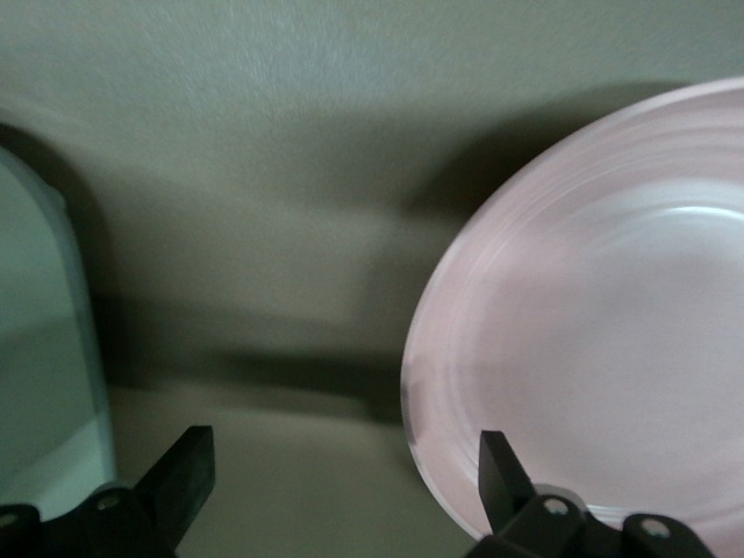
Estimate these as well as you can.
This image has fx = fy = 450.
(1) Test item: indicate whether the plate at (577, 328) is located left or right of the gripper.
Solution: Right
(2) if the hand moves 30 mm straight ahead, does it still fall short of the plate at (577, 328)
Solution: No
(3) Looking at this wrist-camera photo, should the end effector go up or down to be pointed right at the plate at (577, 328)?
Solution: Up
